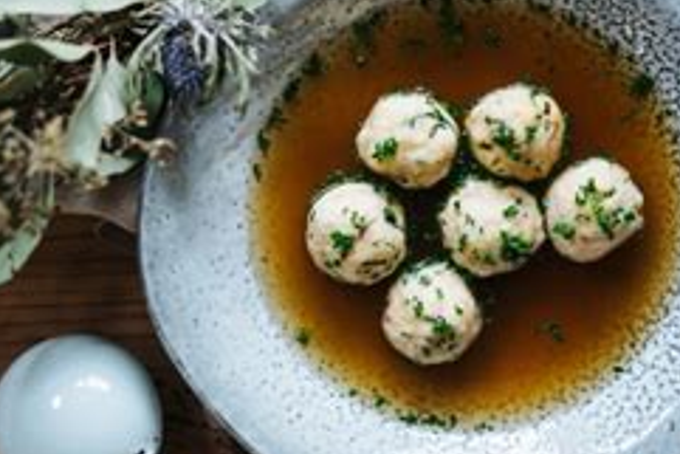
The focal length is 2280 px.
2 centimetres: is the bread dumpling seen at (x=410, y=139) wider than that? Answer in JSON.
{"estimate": true}

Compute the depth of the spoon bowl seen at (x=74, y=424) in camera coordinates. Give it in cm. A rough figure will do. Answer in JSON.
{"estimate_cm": 89}

